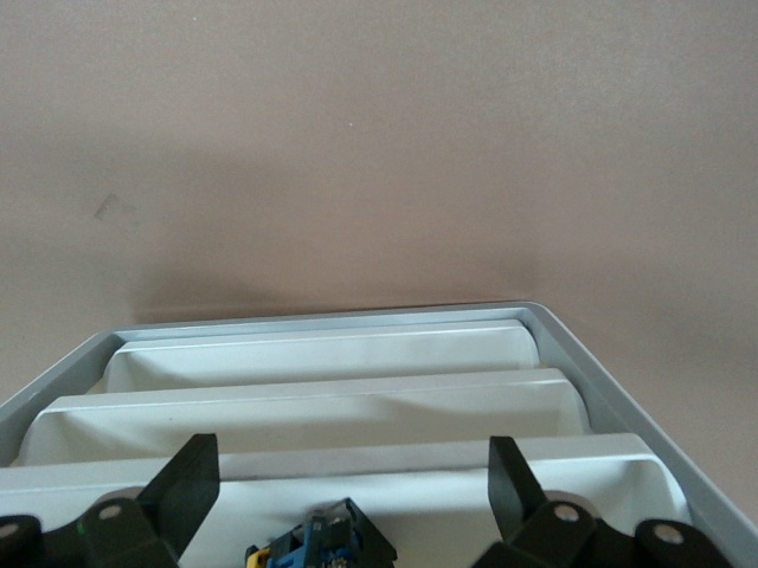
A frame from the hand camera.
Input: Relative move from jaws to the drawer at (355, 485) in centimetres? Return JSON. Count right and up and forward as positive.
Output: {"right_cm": 0.1, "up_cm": -0.4, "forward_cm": -0.9}
